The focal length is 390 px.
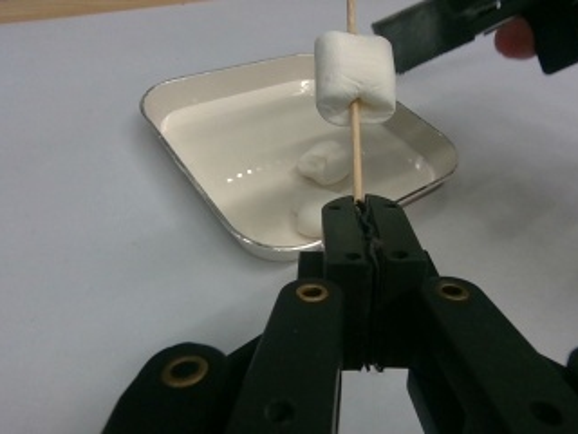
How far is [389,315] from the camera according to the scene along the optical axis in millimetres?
77

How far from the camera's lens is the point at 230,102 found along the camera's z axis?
27.0 centimetres

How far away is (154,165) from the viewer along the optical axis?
22.6 centimetres

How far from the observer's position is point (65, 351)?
0.505 ft

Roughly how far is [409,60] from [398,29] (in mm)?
14

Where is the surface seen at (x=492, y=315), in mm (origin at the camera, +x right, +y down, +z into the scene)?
(34, 17, 63)

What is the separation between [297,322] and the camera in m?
0.064

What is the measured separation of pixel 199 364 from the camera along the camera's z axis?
0.061m

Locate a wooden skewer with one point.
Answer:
(354,149)

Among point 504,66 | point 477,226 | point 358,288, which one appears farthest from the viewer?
point 504,66

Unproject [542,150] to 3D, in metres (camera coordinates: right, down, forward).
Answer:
(0.188, -0.049, 0.275)

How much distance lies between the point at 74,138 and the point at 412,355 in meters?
0.229

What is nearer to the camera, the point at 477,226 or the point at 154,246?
the point at 154,246

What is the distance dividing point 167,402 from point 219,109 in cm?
23.3

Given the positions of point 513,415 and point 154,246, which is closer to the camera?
point 513,415

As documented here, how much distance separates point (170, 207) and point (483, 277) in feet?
0.539

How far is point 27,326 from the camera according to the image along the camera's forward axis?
0.524 feet

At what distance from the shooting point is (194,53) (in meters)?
0.315

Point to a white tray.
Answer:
[212, 203]
